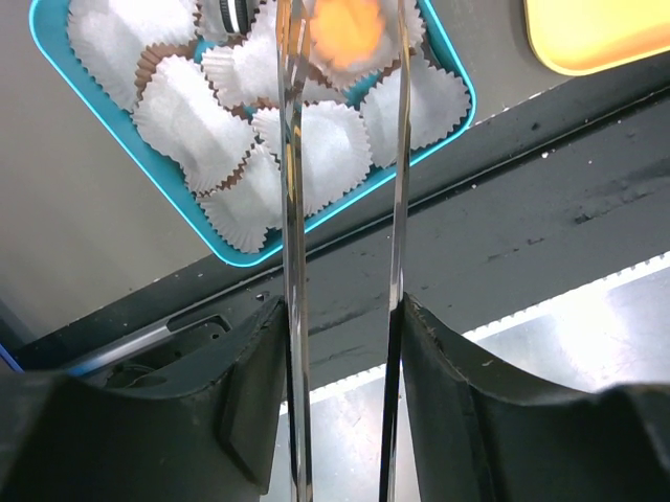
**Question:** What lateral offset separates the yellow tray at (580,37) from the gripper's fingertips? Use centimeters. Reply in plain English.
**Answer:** For the fingers to line up with the yellow tray at (580,37), the hand should shift 15.0 centimeters right.

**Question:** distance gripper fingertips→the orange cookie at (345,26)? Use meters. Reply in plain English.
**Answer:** The orange cookie at (345,26) sits 0.179 meters from the gripper's fingertips.

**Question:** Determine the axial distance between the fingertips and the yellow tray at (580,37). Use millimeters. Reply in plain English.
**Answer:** The forward offset of the yellow tray at (580,37) from the gripper's fingertips along the gripper's pointing direction is 191 millimeters.

